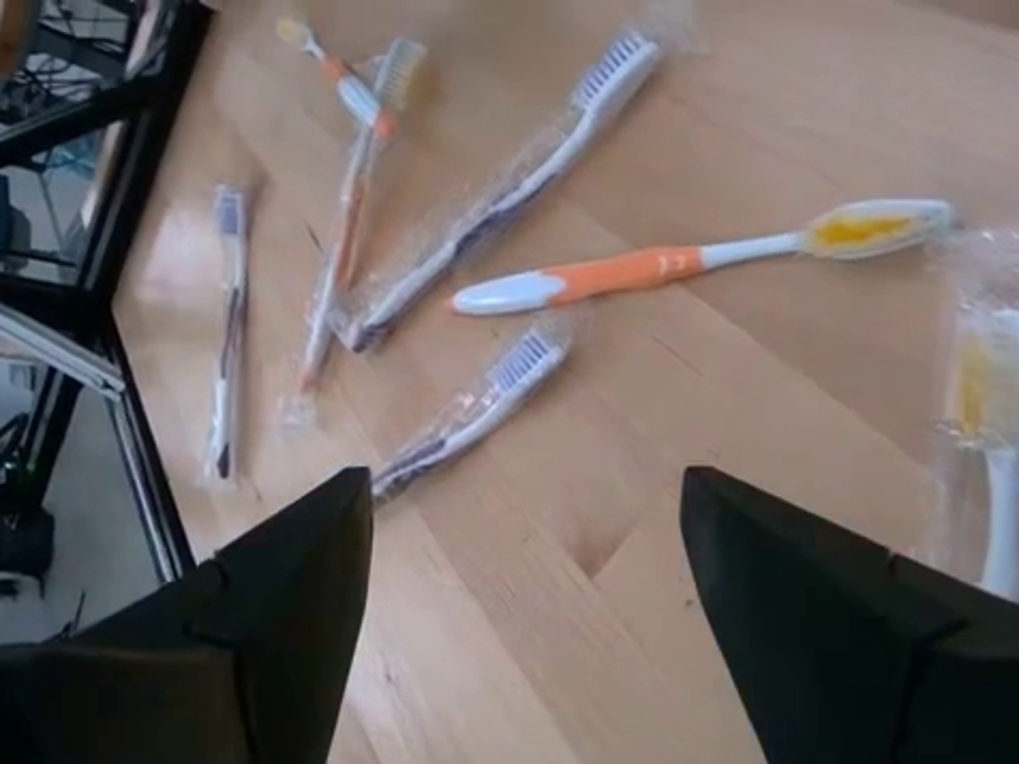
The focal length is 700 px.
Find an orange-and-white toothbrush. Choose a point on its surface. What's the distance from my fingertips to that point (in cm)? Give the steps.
Where the fingertips would meet: at (538, 499), depth: about 10.9 cm
Orange-and-white toothbrush: at (870, 227), depth: about 16.8 cm
Forward = object depth - fingertip depth = 16.8 - 10.9 = 5.9 cm
Right of the fingertips: about 8.7 cm
Down from the fingertips: about -5.6 cm
Straight-line distance = sqrt(forward^2 + right^2 + down^2) = sqrt(5.9^2 + 8.7^2 + (-5.6)^2) = 11.9 cm
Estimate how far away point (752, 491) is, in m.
0.095
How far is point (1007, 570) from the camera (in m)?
0.150
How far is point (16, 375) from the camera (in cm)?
395.9
